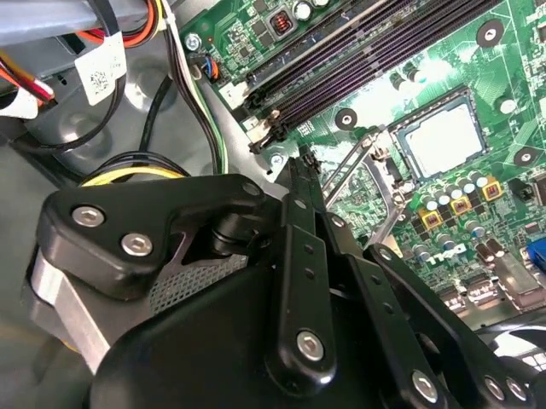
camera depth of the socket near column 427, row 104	174 mm.
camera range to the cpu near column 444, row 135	177 mm.
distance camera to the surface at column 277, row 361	60 mm.
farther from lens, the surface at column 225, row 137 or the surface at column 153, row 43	The surface at column 225, row 137.
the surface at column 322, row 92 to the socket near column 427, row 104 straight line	57 mm.
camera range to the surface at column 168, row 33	146 mm.
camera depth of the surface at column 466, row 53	161 mm.
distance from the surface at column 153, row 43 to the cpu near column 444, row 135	157 mm.
